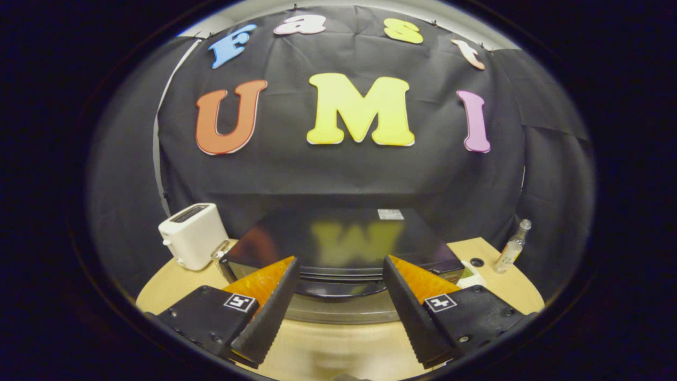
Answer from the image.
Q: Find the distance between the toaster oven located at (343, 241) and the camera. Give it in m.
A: 0.255m
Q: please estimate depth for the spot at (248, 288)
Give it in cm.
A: 8.2cm
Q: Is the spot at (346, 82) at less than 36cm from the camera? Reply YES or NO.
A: NO
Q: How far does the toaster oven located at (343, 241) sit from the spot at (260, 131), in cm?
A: 48.8cm
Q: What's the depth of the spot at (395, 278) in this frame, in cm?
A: 10.5cm
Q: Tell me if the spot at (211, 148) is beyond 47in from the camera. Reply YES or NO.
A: NO
